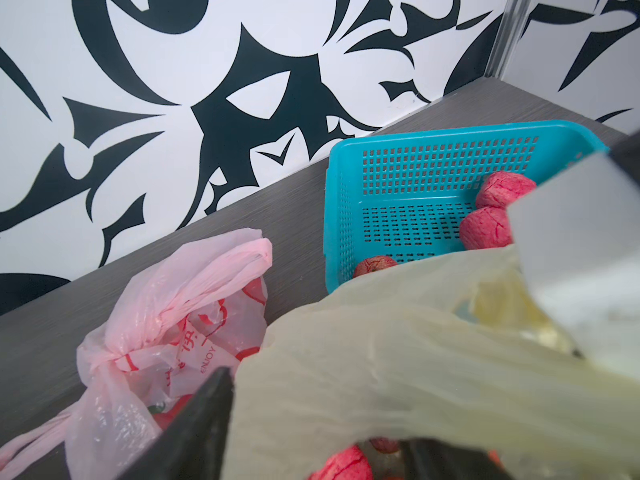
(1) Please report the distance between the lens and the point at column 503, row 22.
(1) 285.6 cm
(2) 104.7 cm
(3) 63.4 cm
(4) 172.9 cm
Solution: (3)
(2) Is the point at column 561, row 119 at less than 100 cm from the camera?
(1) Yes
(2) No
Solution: (1)
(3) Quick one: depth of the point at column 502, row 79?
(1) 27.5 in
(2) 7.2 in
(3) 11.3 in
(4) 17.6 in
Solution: (1)
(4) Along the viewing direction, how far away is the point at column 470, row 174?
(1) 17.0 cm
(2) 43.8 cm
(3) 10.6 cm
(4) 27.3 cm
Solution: (2)
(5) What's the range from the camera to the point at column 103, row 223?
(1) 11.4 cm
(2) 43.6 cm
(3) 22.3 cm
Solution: (2)
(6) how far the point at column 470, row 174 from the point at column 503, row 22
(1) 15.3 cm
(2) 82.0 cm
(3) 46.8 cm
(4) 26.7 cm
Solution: (3)
